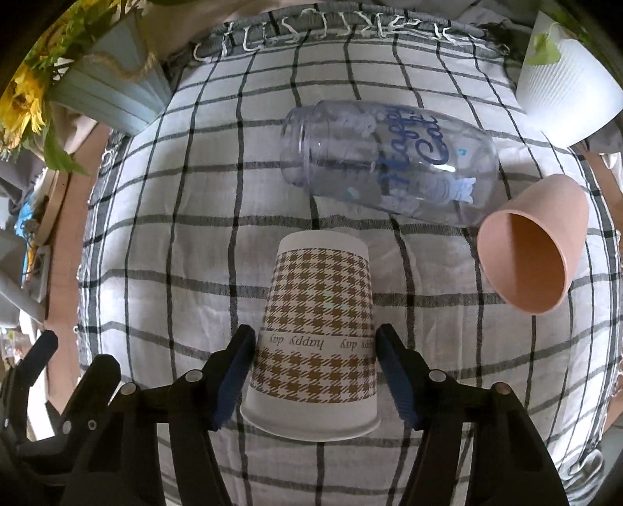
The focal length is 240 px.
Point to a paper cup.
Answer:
(317,323)

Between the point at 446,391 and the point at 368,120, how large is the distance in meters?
0.123

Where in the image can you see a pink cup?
[534, 249]

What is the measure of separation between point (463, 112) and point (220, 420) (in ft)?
0.964

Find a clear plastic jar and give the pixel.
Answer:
(389, 160)

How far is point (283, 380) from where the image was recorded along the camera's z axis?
89 millimetres

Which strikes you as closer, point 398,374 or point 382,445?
point 398,374

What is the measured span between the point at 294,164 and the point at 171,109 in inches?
9.93

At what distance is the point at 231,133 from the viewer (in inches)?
7.60

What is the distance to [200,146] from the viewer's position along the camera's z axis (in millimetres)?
196

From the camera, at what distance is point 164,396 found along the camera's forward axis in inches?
2.58

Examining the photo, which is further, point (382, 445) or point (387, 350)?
point (382, 445)

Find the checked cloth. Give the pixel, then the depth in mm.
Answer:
(195, 234), 176 mm

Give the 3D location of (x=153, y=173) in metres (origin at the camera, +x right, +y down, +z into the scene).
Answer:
(-0.171, -0.099, 0.199)

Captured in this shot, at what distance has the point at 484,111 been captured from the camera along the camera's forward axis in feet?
0.546

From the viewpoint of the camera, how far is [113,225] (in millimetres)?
195

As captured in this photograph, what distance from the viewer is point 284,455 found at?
13.7 centimetres

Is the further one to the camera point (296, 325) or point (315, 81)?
point (315, 81)

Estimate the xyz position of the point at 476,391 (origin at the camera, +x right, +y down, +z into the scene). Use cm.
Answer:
(6.0, 4.6, 6.5)

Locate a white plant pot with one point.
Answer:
(565, 90)

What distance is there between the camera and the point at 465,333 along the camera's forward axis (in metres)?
0.138

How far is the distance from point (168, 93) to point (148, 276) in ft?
0.860
